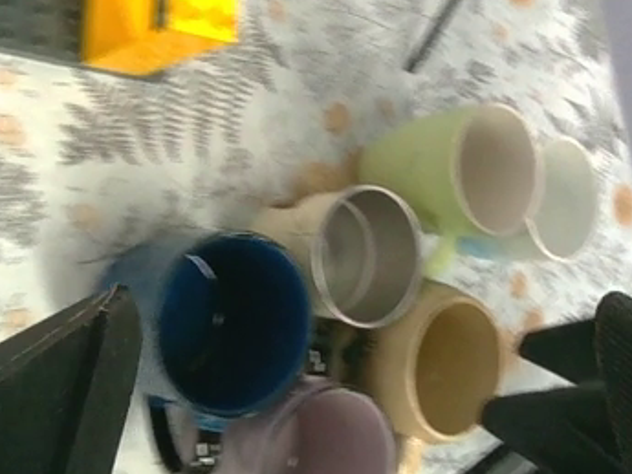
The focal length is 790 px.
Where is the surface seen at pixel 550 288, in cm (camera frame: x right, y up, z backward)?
(20.0, -4.3, -66.1)

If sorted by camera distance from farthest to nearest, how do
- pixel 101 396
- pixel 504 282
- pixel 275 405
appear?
1. pixel 504 282
2. pixel 275 405
3. pixel 101 396

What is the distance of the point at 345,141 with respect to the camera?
528mm

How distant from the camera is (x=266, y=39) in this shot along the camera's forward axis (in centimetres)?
49.1

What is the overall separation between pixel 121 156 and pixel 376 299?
0.540 ft

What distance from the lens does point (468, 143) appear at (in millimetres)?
486

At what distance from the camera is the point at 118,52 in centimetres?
38.8

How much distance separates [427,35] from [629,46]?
0.298 meters

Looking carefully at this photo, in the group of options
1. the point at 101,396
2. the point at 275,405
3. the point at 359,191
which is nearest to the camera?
the point at 101,396

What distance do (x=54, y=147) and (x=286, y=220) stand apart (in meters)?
0.127

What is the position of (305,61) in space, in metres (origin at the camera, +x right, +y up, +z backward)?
(-0.006, 0.114, -0.509)

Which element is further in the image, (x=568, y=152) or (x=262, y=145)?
(x=568, y=152)

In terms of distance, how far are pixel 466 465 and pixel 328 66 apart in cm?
31.7

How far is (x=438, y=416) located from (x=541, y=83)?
32.0cm

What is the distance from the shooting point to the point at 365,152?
1.751 feet

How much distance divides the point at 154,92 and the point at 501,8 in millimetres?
321

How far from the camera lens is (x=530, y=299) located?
0.647 metres

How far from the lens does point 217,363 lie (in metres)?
0.444

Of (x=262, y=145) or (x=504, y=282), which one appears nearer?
(x=262, y=145)

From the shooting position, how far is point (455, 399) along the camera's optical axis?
494 millimetres

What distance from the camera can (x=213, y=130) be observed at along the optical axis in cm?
46.9

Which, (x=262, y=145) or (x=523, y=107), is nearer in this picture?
(x=262, y=145)

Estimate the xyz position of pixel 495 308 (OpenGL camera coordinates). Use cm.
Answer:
(14.3, -5.6, -62.1)
